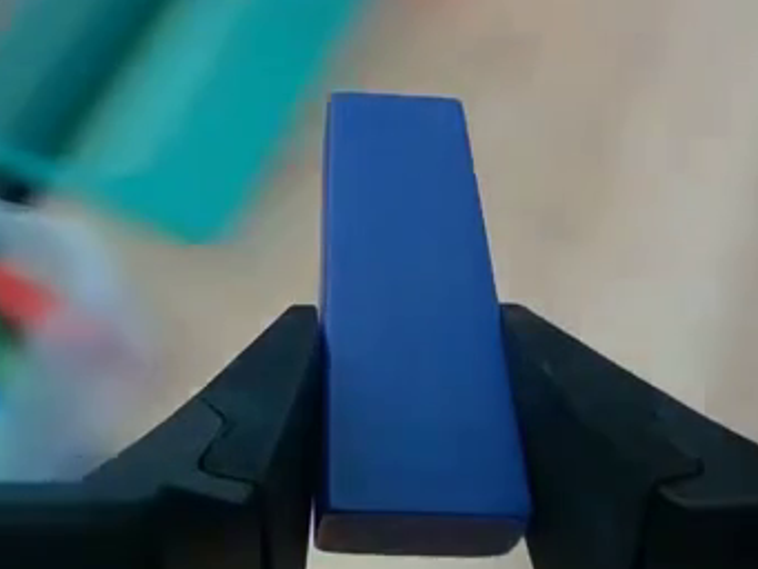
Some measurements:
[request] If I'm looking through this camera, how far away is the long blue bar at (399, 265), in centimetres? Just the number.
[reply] 10
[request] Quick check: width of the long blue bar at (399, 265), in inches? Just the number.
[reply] 1
